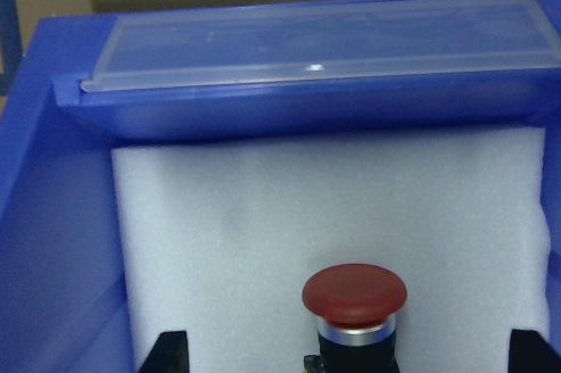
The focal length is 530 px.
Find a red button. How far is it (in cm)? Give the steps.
Pixel: (351, 295)
Endpoints: (303, 296), (406, 296)
Apparent size = 406 − 303 = 103 px
Real size ≈ 3.6 cm
Distance = focal length × real size / apparent size = 530 × 3.6 / 103 = 18.5 cm
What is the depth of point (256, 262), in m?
0.207
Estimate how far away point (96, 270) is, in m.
0.195
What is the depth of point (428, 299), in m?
0.209
